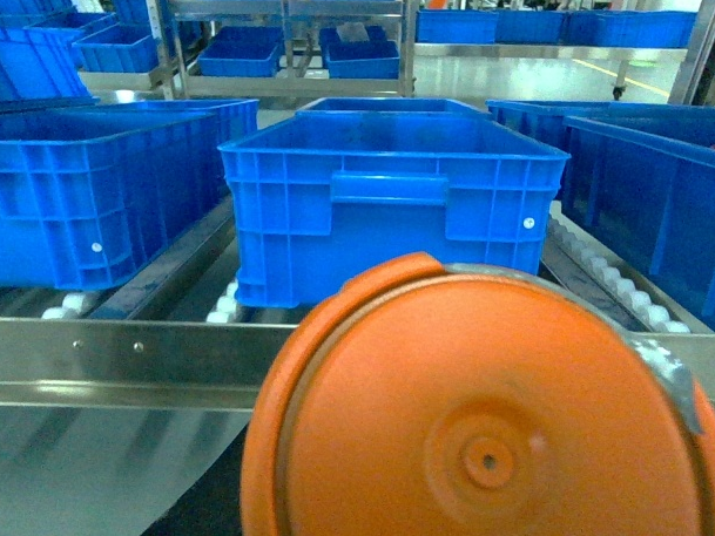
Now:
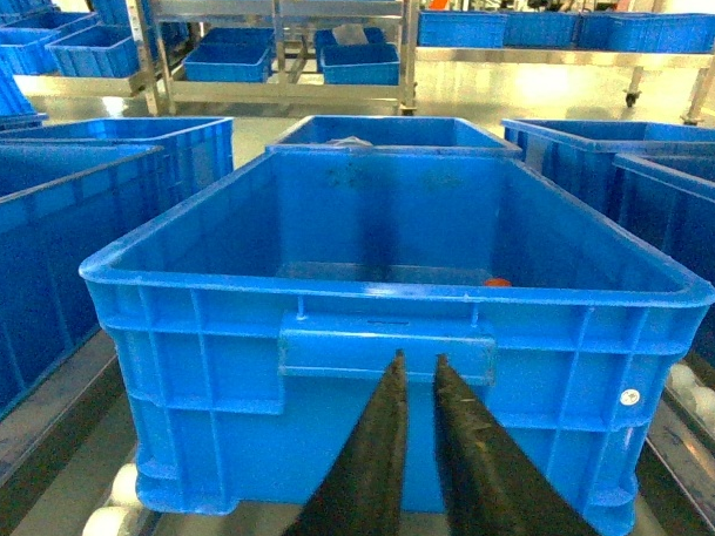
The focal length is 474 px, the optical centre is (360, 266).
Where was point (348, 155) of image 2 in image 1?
[359, 117]
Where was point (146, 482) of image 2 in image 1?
[244, 289]
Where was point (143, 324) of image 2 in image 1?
[254, 178]
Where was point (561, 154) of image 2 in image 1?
[528, 120]
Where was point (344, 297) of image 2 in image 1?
[366, 158]
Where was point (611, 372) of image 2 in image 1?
[515, 205]
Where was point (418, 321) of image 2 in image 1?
[407, 172]
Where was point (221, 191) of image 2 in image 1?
[274, 131]
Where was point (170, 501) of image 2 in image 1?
[259, 300]
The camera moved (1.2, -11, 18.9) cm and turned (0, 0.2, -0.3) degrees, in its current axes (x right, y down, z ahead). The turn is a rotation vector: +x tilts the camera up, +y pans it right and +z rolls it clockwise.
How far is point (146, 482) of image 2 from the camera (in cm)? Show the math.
In image 1: (244, 289)
Lens distortion: small
With the camera's turn undone = (244, 289) rotated by (0, -0.2, 0.3) degrees = (242, 288)
Shift in y = 288 − 482 = -194 px
Pixels from centre = 288 − 266 = 22 px
Depth = (focal length × move down − pixels from centre × move ahead) ÷ shift = (474 × (-11) − 22 × 18.9) ÷ (-194) = (-5214 − 415.8) ÷ (-194) = -5629.8 ÷ (-194) = 29.0 cm
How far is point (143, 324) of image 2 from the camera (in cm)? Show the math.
In image 1: (254, 178)
Lens distortion: small
With the camera's turn undone = (254, 178) rotated by (0, -0.2, 0.3) degrees = (253, 177)
Shift in y = 177 − 324 = -147 px
Pixels from centre = 177 − 266 = -89 px
Depth = (focal length × move down − pixels from centre × move ahead) ÷ shift = (474 × (-11) − (-89) × 18.9) ÷ (-147) = (-5214 − (-1682.1)) ÷ (-147) = -3531.9 ÷ (-147) = 24.0 cm
